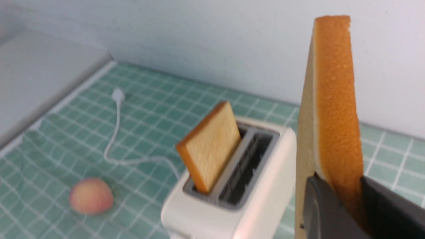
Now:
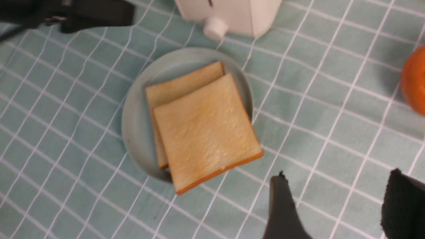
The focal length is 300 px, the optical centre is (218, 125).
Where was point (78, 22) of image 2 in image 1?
moved
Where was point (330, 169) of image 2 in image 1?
out of view
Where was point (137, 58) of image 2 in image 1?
out of view
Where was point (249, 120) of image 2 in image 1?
out of view
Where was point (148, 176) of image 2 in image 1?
out of view
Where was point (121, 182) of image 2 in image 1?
out of view
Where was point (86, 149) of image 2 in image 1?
out of view
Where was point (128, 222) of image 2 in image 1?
out of view
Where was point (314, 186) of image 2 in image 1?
out of view
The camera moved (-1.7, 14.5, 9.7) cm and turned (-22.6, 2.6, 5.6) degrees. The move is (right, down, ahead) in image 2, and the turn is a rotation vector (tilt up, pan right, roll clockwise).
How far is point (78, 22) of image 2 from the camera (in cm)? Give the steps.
Match in image 1: it moved, so can't triangulate
Estimated depth ≈ 29.1 cm
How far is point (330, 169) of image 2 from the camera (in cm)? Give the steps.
Match in image 1: out of view, so can't triangulate
Estimated depth ≈ 36.9 cm
